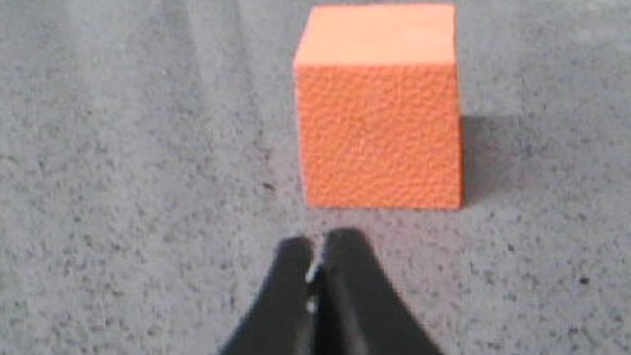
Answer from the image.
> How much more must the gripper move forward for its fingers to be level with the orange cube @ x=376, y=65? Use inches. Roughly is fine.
7 in
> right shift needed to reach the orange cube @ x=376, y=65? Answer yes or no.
yes
